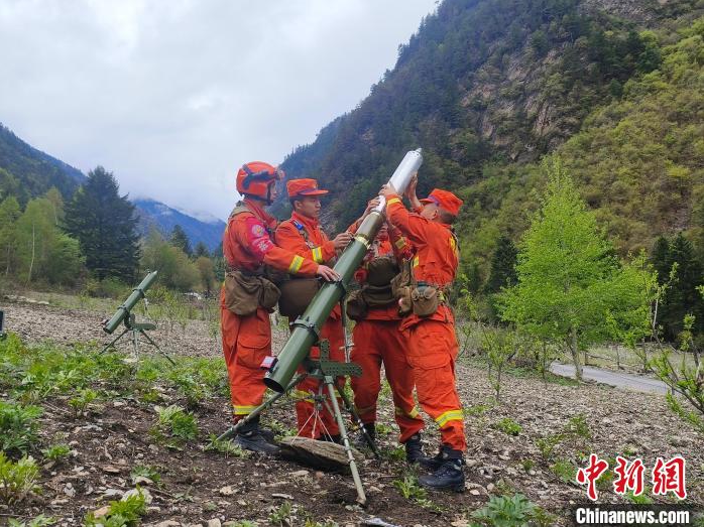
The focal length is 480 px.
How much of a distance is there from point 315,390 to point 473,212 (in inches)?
2881

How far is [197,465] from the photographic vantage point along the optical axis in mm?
3975

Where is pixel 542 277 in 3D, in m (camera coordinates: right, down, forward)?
(7.74, 0.58, 19.47)

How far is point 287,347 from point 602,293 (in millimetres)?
17014

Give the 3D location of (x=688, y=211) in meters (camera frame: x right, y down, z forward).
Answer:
(33.75, -5.26, 47.97)

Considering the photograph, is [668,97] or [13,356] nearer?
[13,356]

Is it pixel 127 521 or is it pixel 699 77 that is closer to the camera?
pixel 127 521

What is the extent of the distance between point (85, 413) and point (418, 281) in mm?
3361

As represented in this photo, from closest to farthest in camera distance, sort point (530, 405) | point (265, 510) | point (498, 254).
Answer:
point (265, 510), point (530, 405), point (498, 254)

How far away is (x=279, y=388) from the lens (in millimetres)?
3768

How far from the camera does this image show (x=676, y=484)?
455 cm

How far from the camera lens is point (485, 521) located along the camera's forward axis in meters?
2.88

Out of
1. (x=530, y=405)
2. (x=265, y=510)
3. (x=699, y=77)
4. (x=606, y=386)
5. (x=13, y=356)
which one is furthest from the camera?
(x=699, y=77)

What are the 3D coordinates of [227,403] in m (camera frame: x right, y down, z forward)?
(-1.66, 1.87, 6.37)

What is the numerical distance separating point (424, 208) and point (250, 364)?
246 cm

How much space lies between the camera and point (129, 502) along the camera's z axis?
106 inches

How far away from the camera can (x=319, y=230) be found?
5457mm

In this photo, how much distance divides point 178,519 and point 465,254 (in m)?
62.3

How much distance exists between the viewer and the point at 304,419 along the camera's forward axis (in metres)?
4.93

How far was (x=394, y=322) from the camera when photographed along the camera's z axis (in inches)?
197

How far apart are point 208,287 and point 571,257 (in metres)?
67.3

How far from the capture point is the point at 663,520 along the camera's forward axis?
10.7ft

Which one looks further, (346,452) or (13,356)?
(13,356)
